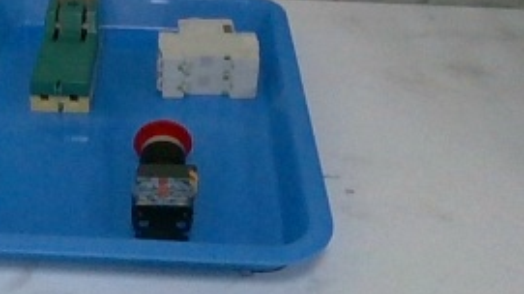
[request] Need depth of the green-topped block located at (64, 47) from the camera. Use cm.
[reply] Approximately 60.9 centimeters.
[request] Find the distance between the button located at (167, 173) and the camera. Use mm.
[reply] The camera is 465 millimeters from the button located at (167, 173).
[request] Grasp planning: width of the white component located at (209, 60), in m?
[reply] About 0.076 meters, judging by the image.
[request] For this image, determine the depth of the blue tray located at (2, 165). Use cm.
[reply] Depth: 53.1 centimeters.
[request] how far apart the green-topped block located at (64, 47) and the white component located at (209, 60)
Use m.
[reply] It's about 0.115 meters.
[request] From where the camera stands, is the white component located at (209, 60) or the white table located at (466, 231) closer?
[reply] the white table
